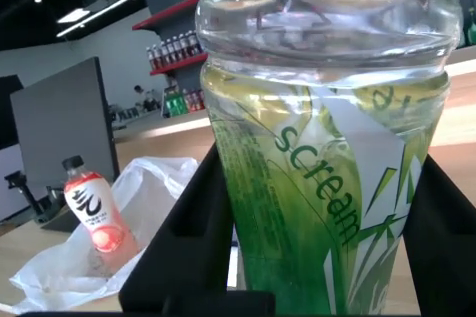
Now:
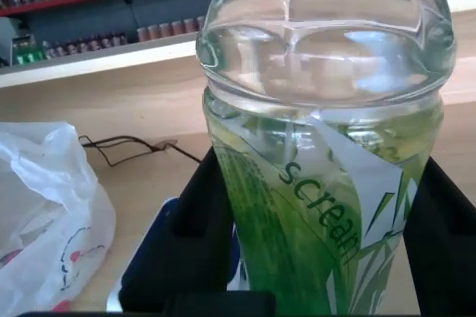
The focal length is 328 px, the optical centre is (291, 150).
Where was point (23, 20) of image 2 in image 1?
[172, 75]
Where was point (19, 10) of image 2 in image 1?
[170, 68]
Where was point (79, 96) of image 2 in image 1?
[201, 138]
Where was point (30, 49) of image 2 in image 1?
[175, 95]
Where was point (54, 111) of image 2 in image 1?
[187, 148]
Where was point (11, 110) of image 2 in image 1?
[163, 147]
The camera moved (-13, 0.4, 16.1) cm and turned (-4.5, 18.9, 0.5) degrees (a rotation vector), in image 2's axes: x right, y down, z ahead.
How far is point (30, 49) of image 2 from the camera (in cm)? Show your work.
In image 1: (175, 95)
Lens distortion: small
Corrected for the turn = (175, 95) rotated by (4.5, -18.9, -0.5) degrees = (26, 55)
Shift in y = 55 − 49 = 6 px, too small to triangulate
Depth ≈ 207.2 cm
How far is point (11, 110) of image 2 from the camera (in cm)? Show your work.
In image 1: (163, 147)
Lens distortion: small
Corrected for the turn = (163, 147) rotated by (4.5, -18.9, -0.5) degrees = (12, 119)
Shift in y = 119 − 110 = 9 px, too small to triangulate
Depth ≈ 63.2 cm
